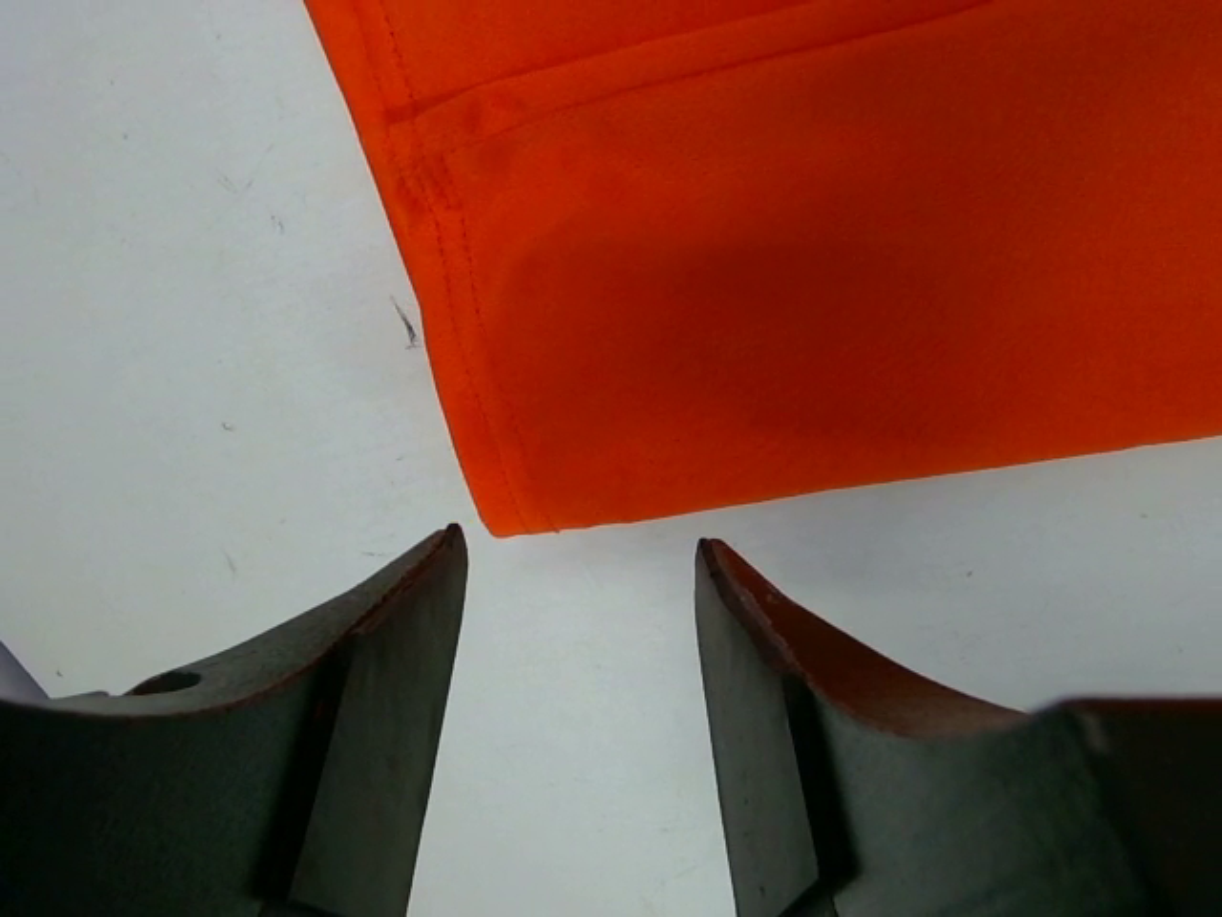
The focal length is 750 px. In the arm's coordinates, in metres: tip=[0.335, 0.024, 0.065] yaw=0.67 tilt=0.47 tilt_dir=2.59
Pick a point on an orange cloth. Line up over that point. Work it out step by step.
Orange cloth: at (739, 249)
Where the gripper would land: (617, 457)
Offset right in the picture: about 0.027 m
Offset up in the picture: about 0.052 m
Picture right, in the arm's axes = (cos(yaw), sin(yaw)) = (cos(0.67), sin(0.67)) = (0.784, 0.621)
Picture up, in the arm's axes = (-sin(yaw), cos(yaw)) = (-0.621, 0.784)
Move = offset right * picture right + offset up * picture up = 0.027 * (0.784, 0.621) + 0.052 * (-0.621, 0.784) = (-0.011, 0.058) m
Goal = tip + move = (0.335, 0.024) + (-0.011, 0.058) = (0.324, 0.082) m
Distance to move = sqrt((-0.011)^2 + 0.058^2) = 0.059 m
Lined up before moving (within 0.02 m)? 0.059 >= 0.02, so no
